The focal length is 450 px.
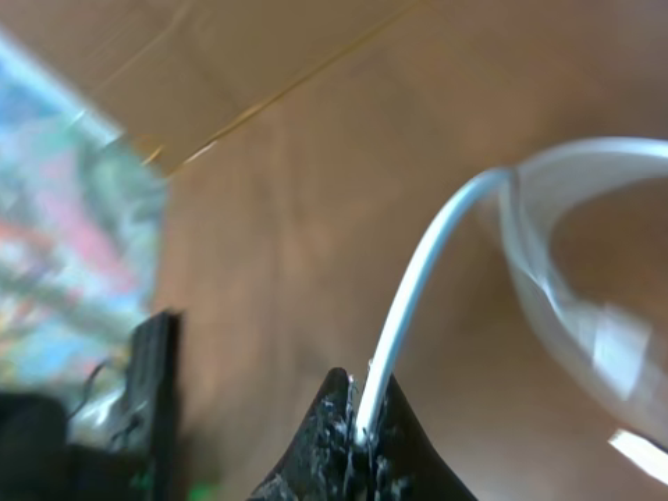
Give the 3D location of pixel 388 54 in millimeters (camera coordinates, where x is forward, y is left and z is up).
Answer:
(648, -80, 283)

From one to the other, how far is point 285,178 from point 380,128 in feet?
0.477

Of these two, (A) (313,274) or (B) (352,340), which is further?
(A) (313,274)

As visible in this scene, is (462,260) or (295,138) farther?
(295,138)

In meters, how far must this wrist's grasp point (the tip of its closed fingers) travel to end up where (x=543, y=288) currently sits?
0.286

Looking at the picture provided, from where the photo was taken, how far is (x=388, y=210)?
1.547ft

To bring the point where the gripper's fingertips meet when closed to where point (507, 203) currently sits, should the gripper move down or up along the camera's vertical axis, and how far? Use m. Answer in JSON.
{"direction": "up", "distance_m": 0.076}

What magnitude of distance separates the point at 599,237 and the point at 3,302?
116.4 cm

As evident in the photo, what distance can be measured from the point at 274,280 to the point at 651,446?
36.8 centimetres

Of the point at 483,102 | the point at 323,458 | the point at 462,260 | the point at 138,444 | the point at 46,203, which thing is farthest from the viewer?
the point at 46,203

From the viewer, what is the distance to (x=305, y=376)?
1.355 feet

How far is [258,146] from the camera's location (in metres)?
0.707

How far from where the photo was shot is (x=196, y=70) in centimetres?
71.6

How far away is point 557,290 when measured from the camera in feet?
1.079

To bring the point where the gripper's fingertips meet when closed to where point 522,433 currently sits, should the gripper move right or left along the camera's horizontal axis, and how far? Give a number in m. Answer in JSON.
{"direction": "right", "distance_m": 0.120}

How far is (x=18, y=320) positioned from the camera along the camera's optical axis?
1065 mm

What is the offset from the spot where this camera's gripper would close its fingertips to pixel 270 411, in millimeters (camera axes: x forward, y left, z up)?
(318, 60, -112)

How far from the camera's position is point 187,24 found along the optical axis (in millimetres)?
665

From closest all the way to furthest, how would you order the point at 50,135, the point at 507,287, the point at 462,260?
the point at 507,287 < the point at 462,260 < the point at 50,135

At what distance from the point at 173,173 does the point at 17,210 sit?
0.309 m

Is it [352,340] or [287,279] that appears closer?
[352,340]

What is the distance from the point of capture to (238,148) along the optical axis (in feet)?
2.440

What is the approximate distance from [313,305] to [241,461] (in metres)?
0.155

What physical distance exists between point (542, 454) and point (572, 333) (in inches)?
3.29

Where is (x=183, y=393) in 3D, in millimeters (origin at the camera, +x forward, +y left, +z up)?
(492, 163, -154)

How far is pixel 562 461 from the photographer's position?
26.9 cm

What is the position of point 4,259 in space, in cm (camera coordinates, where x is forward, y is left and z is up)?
(93.4, 67.1, -1.8)
